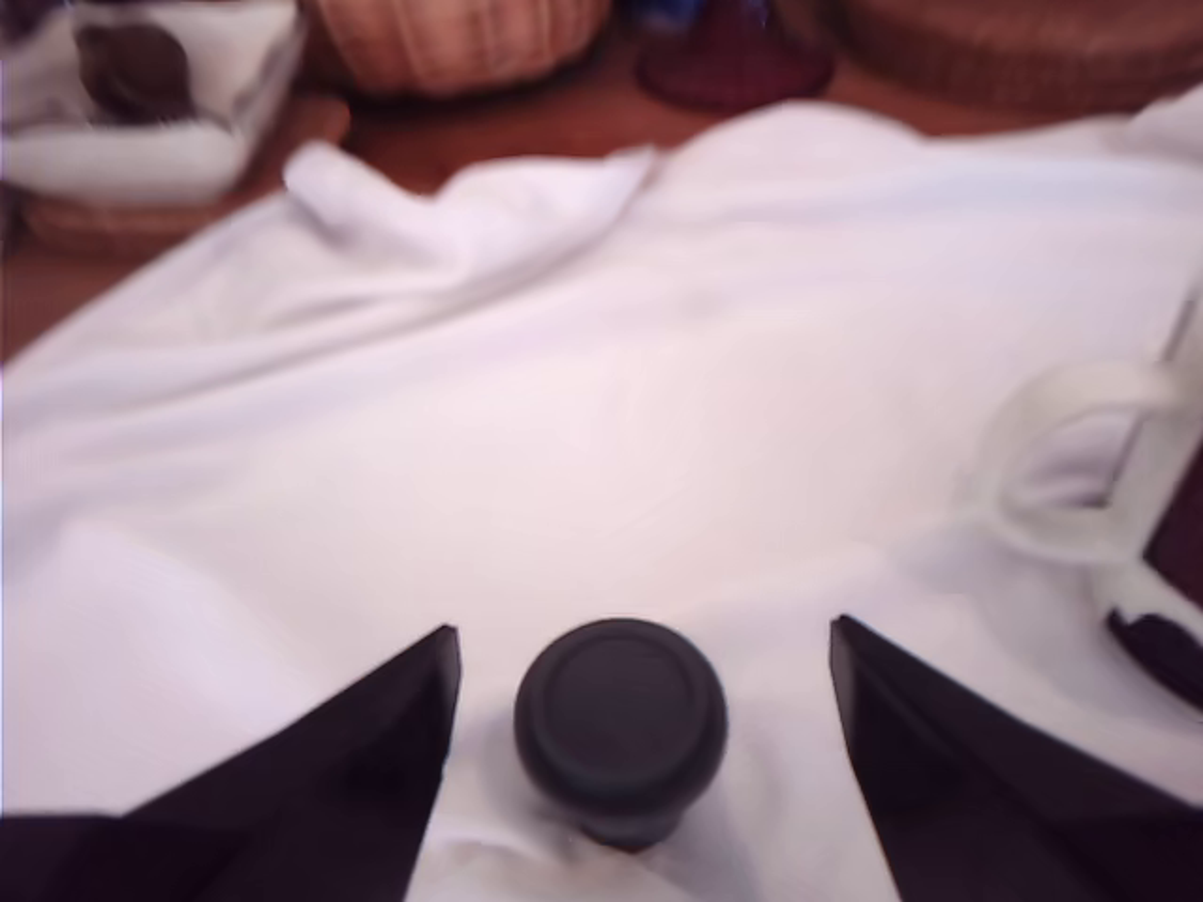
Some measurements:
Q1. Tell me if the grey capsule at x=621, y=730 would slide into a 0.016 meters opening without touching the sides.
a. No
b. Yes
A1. a

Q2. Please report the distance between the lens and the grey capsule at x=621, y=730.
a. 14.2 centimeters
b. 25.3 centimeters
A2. a

